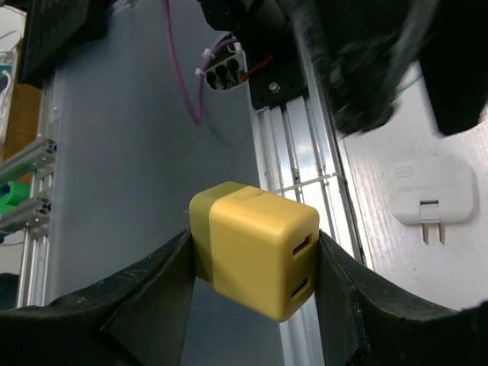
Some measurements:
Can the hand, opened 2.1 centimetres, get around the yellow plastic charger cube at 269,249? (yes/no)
no
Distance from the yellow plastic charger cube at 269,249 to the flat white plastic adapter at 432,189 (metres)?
about 0.227 metres
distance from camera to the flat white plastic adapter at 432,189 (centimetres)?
about 29.0 centimetres
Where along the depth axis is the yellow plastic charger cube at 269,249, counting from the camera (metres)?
about 0.111 metres
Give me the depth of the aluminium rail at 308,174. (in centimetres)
about 36.8 centimetres
